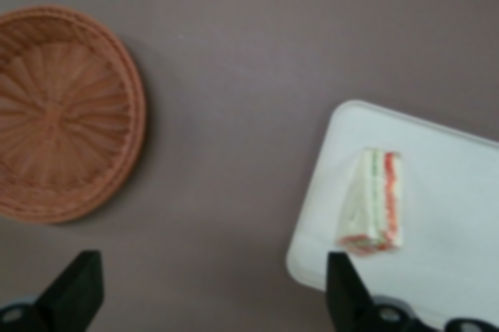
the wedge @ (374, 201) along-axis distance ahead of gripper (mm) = 284
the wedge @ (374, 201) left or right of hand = right
